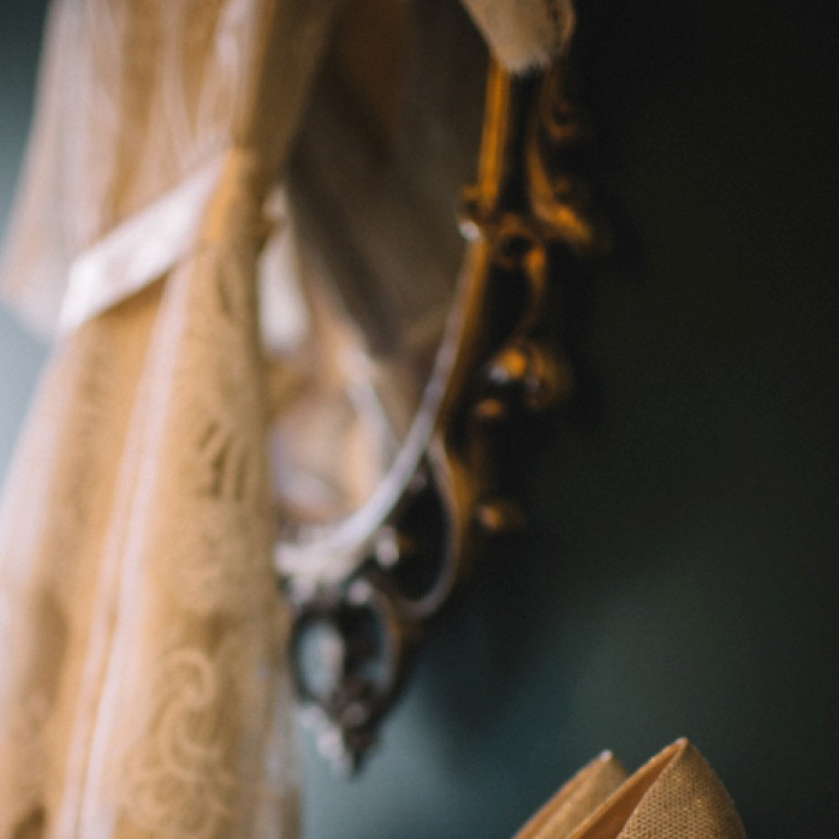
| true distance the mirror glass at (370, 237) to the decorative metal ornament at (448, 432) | 18.1 cm |
